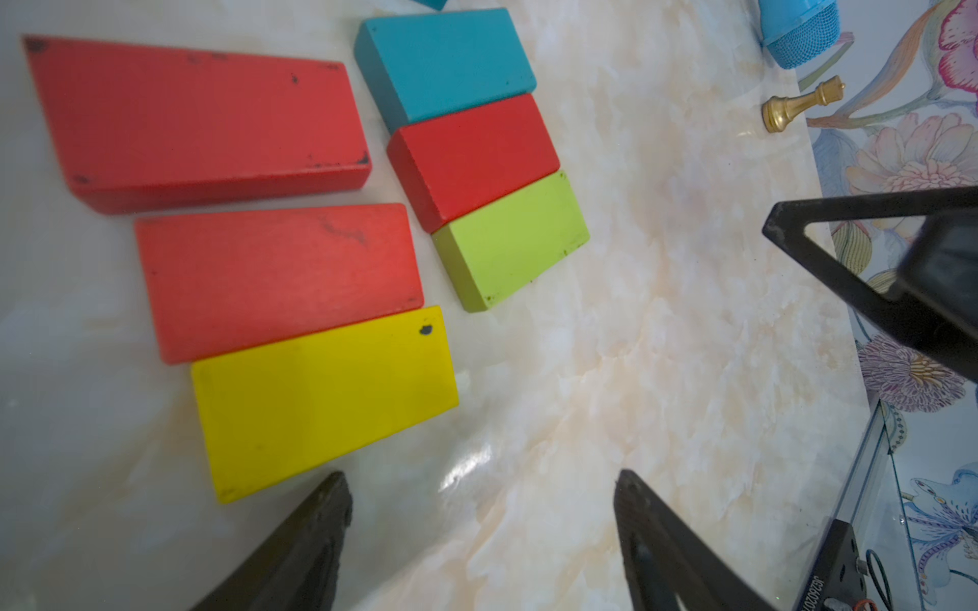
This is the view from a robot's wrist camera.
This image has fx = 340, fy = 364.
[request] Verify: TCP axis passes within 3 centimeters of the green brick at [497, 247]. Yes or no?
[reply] no
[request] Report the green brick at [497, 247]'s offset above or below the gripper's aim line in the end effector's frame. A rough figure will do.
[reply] up by 0.05 meters
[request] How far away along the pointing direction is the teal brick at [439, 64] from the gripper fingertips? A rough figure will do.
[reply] approximately 0.07 meters
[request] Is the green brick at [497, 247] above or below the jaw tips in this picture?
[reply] above
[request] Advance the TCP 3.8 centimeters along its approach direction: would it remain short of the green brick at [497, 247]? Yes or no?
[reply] yes
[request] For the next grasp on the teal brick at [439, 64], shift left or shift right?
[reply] left
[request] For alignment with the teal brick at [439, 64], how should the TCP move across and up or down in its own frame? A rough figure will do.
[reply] left by 0.01 meters, up by 0.10 meters
